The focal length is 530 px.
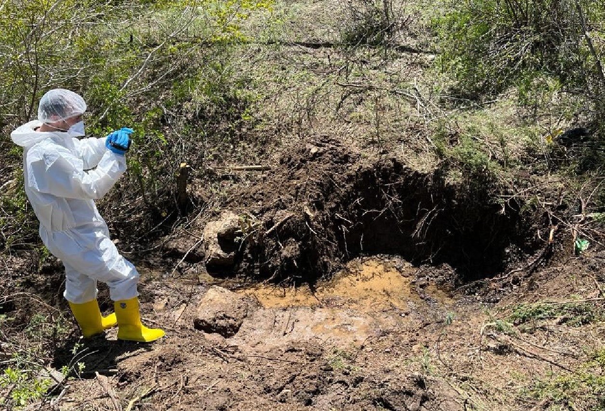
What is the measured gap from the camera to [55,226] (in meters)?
3.05

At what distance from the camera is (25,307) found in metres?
3.78

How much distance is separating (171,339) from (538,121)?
388 cm

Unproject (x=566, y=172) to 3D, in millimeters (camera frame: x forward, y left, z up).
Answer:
(4426, -2216, 273)

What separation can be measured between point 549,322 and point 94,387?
278 centimetres

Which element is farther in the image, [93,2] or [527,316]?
[93,2]

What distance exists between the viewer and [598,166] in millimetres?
4367

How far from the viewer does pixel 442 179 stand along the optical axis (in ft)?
14.9

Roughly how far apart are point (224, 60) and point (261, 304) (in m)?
3.39

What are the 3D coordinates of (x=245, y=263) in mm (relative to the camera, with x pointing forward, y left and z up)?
(4430, 479, -483)

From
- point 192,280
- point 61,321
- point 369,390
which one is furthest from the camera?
point 192,280

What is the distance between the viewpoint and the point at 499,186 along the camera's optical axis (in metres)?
4.41

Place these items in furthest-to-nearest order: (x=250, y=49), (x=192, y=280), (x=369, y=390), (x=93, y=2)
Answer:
(x=250, y=49)
(x=93, y=2)
(x=192, y=280)
(x=369, y=390)

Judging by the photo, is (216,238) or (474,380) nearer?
(474,380)

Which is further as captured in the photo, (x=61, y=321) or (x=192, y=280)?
(x=192, y=280)

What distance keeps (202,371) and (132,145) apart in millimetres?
2090

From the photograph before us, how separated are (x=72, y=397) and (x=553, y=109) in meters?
4.76

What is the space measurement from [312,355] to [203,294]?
3.74ft

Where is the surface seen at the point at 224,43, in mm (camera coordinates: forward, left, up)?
(6086, 903, 1870)

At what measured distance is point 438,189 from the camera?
4.57 metres

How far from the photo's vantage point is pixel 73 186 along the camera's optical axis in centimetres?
293

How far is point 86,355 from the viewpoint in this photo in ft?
10.7

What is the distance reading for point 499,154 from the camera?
4613mm
